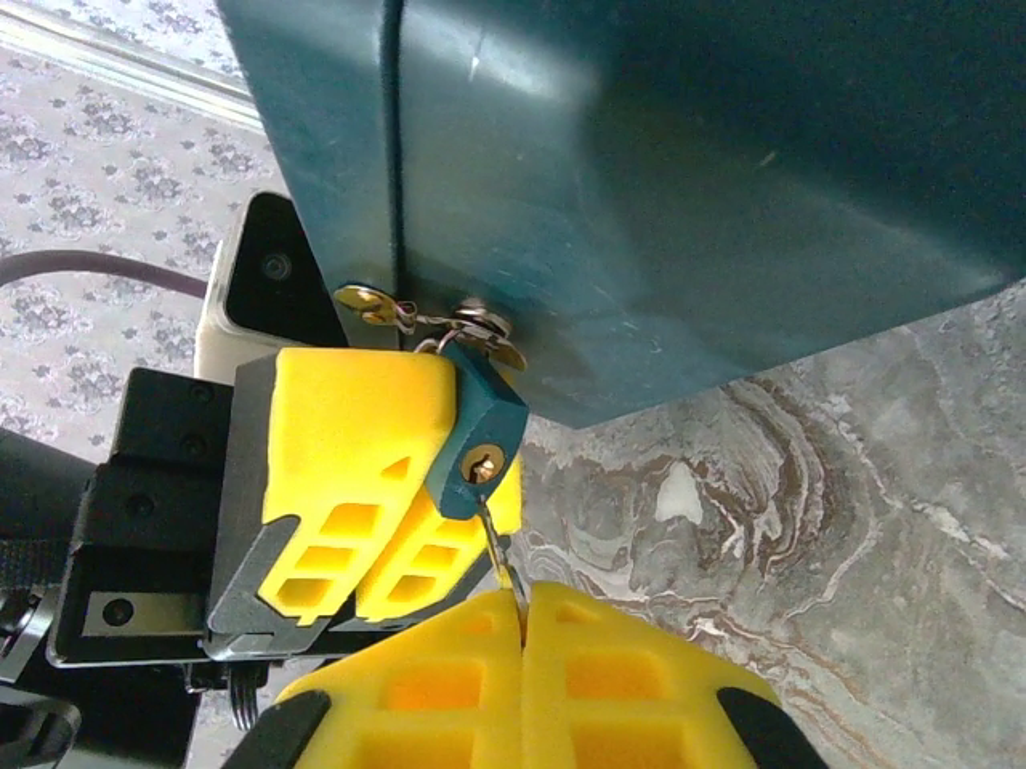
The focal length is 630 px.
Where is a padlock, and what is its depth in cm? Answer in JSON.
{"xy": [476, 431], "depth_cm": 10.6}
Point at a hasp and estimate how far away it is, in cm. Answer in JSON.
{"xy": [481, 319], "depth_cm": 11.2}
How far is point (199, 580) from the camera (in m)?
0.150
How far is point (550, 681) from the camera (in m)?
0.066
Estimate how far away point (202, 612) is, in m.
0.148
